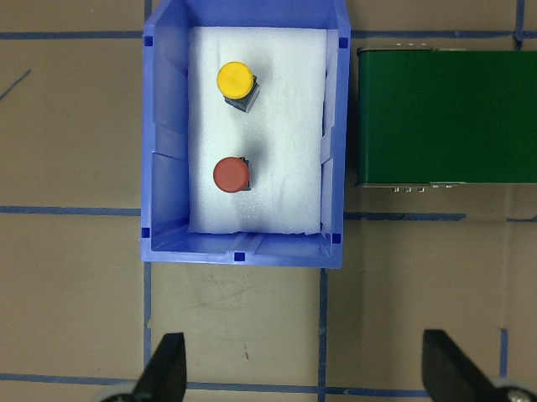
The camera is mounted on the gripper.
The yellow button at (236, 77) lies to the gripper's left.
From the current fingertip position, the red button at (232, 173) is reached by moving 6 cm to the left, 6 cm up and 26 cm forward.
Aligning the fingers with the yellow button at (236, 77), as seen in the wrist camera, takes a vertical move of 16 cm up.
